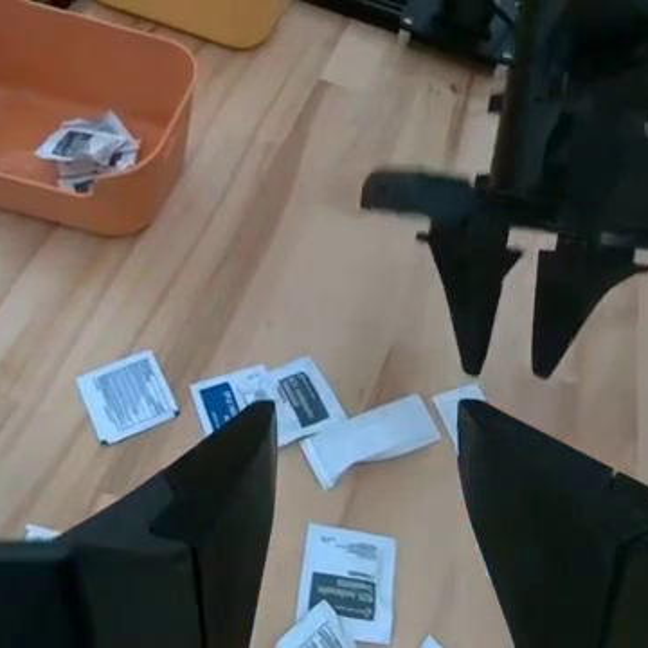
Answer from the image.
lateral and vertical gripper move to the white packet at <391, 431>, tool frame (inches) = right 1.4, then down 5.3
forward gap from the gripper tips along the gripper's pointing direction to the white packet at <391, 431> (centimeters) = 23.5
